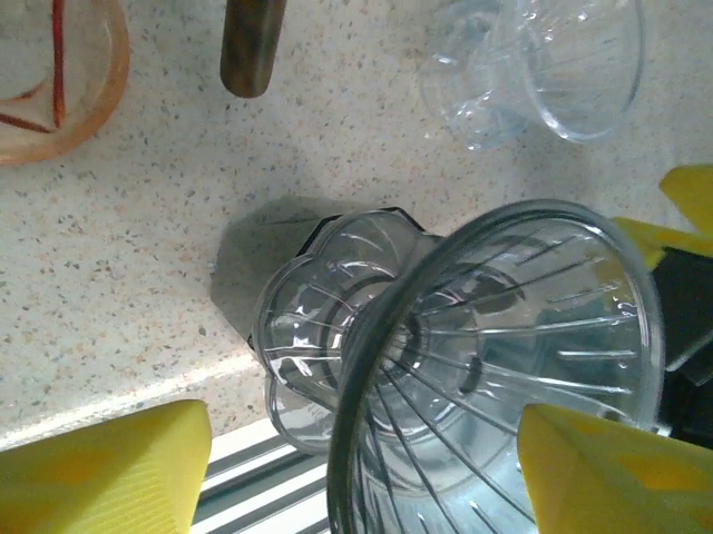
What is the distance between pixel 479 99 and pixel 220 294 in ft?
0.694

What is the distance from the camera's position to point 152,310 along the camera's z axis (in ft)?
0.718

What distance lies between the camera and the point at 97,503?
57 millimetres

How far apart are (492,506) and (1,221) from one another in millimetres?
223

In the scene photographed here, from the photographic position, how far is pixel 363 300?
155 millimetres

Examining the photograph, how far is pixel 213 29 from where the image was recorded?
21.5cm

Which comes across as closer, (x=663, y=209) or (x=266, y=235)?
(x=266, y=235)

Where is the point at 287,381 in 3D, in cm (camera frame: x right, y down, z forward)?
(-2.3, 3.9, 14.8)

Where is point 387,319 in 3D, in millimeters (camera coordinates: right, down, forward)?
(6, 10, 79)

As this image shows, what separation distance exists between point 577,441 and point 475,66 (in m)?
0.279

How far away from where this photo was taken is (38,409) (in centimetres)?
20.1

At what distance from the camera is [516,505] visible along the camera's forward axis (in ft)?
0.429

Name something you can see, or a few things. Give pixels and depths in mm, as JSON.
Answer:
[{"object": "cup", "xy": [295, 356], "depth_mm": 148}, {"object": "dripper", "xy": [501, 356], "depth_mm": 150}]

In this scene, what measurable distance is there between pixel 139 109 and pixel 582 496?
225 mm

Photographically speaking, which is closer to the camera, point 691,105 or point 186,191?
point 186,191

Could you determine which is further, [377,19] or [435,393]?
[377,19]

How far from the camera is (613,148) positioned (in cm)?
37.5

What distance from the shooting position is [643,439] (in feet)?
0.235
